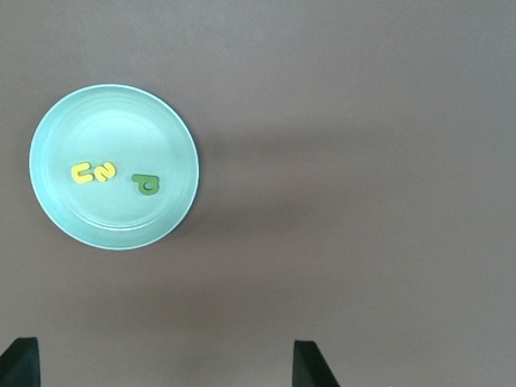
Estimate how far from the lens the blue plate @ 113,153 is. about 52.3 cm
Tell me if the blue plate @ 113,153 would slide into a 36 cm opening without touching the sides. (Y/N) Y
